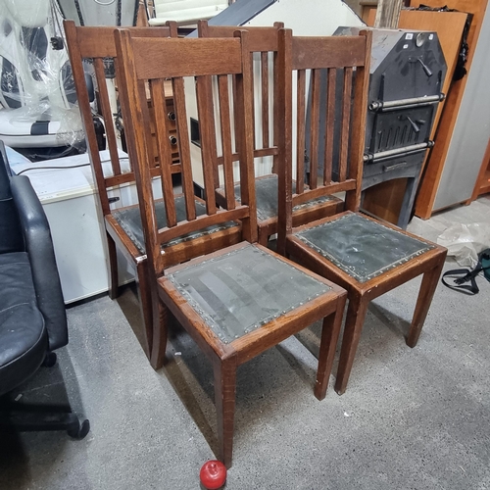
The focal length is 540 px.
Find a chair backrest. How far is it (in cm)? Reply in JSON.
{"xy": [210, 108], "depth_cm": 157.6}
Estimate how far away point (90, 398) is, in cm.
171.2
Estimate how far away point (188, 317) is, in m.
1.458
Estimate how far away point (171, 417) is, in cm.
166.2
